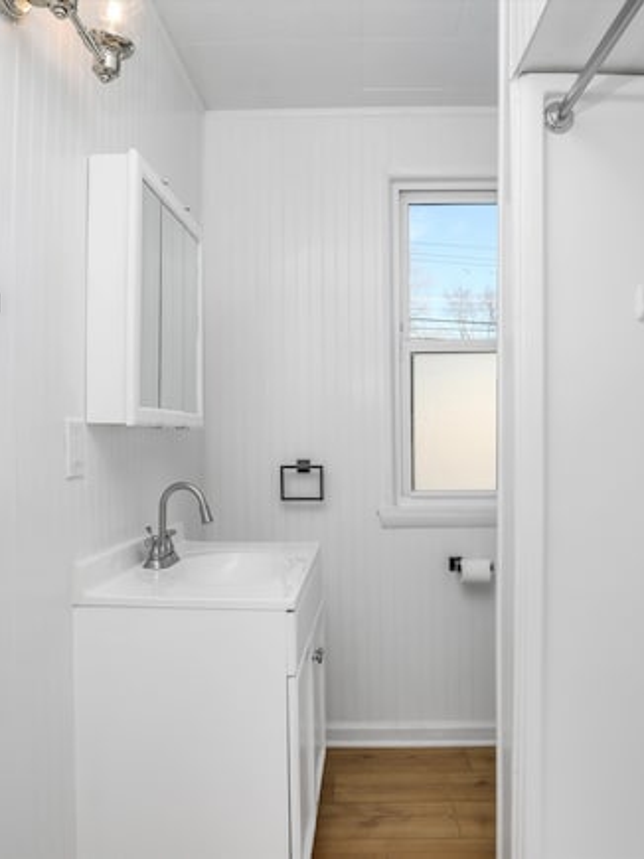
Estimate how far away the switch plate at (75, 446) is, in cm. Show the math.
Edges: (75, 419), (75, 480)
Actual span ≈ 14.1 cm
Span in the image = 480 - 419 = 61 px
Focal length ≈ 580 px
Depth = focal length * actual span / span in the image = 580 * 14.1 / 61 = 134.1 cm
